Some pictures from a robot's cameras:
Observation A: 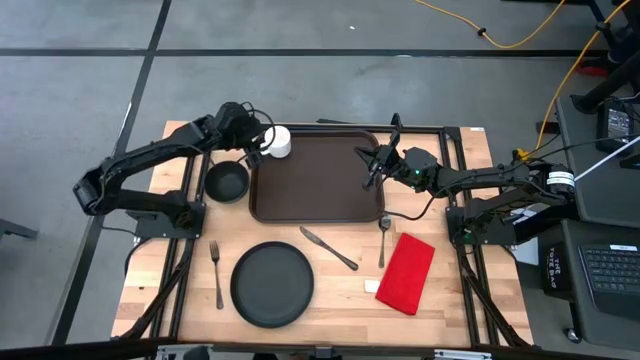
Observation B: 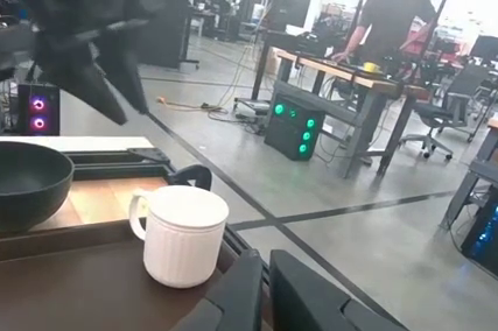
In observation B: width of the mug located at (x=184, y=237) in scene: 3.6 in
